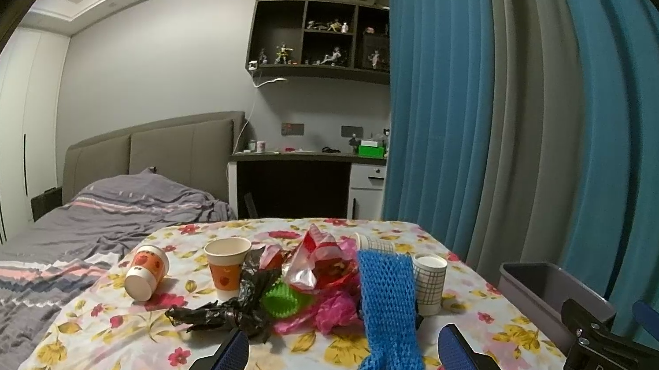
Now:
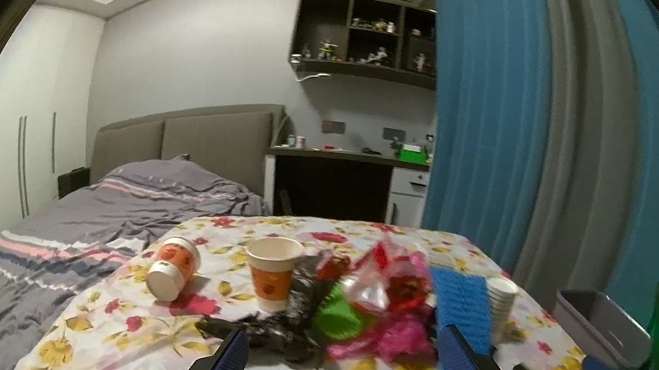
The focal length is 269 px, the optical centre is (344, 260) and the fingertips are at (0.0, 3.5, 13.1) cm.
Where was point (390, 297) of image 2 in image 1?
[317, 277]
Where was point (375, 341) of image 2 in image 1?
[313, 316]
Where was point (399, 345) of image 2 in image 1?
[331, 317]
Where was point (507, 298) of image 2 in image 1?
[438, 272]
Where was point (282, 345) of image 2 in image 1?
[234, 324]
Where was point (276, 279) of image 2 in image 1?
[229, 271]
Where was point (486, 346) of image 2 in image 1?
[412, 315]
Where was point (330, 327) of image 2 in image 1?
[275, 308]
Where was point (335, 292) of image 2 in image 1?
[277, 278]
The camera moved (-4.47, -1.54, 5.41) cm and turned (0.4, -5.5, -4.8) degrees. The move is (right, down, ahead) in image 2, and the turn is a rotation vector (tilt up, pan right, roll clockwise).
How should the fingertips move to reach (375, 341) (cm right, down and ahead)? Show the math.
Same point in image 1: (313, 316)
Lens distortion: small
Corrected for the turn = (313, 316) rotated by (-0.4, 5.5, 4.8) degrees = (334, 316)
Shift in x = 334 − 375 = -41 px
Pixels from centre = 334 − 344 = -10 px
Depth = (focal length × move right − pixels from centre × move ahead) ÷ shift = (269 × (-4.47) − (-10) × 5.41) ÷ (-41) = (-1202.43 − (-54.1)) ÷ (-41) = -1148.33 ÷ (-41) = 28.0 cm
Right of the camera ≈ 3.4 cm
Down from the camera ≈ 8.7 cm
From the fingertips = (right, down, depth) − fingertips = (3.4, 8.7, 28.0) − (0.0, 3.5, 13.1) = (3.4, 5.2, 14.9) cm
Between the fingers? no
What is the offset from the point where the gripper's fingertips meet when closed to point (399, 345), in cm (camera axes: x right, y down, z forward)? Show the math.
Same point in image 1: (331, 317)
Lens distortion: small
Corrected for the turn = (331, 317) rotated by (-0.4, 5.5, 4.8) degrees = (352, 319)
Shift in x = 352 − 399 = -47 px
Pixels from centre = 352 − 344 = 8 px
Depth = (focal length × move right − pixels from centre × move ahead) ÷ shift = (269 × (-4.47) − 8 × 5.41) ÷ (-47) = (-1202.43 − 43.28) ÷ (-47) = -1245.71 ÷ (-47) = 26.5 cm
Right of the camera ≈ 5.7 cm
Down from the camera ≈ 8.7 cm
From the fingertips = (right, down, depth) − fingertips = (5.7, 8.7, 26.5) − (0.0, 3.5, 13.1) = (5.7, 5.2, 13.4) cm
Between the fingers? no
